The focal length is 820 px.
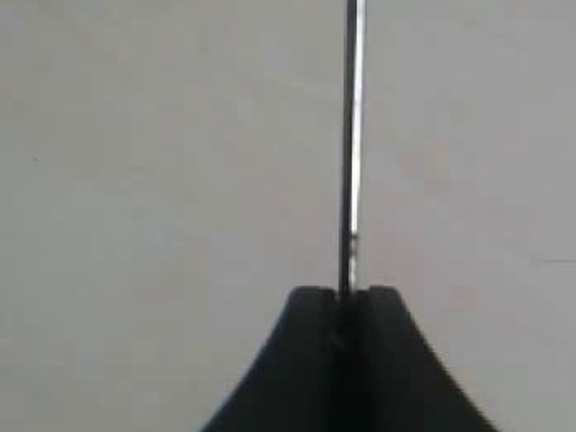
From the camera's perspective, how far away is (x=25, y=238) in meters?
0.290

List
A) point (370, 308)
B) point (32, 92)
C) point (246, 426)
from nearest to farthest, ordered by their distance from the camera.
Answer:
point (246, 426) → point (370, 308) → point (32, 92)

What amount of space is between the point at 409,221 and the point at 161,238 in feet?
0.290

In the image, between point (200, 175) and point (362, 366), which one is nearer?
point (362, 366)

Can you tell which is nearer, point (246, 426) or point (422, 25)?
point (246, 426)

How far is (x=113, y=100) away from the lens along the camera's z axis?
0.289 meters

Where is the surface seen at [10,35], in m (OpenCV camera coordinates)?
(-0.095, -0.062, 0.285)

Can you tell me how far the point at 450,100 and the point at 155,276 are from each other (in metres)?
0.123

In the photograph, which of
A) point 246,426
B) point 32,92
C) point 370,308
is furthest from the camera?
point 32,92

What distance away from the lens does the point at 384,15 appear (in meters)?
0.292

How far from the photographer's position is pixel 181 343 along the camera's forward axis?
0.296 m

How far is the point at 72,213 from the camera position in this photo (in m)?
0.290

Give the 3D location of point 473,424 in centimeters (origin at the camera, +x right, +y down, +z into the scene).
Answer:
(1.8, 2.0, 8.3)

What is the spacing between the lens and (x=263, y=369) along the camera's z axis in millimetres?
95

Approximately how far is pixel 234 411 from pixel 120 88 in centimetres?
21.9

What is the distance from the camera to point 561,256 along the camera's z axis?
0.303 m

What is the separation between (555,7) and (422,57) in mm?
55

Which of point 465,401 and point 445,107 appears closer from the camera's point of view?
point 465,401

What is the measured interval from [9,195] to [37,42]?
5.3cm

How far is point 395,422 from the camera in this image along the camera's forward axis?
0.275 feet

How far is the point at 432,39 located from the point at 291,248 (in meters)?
0.092

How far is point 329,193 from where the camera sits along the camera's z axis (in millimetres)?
296

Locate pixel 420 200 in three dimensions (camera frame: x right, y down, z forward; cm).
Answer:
(4.9, -0.6, 29.8)
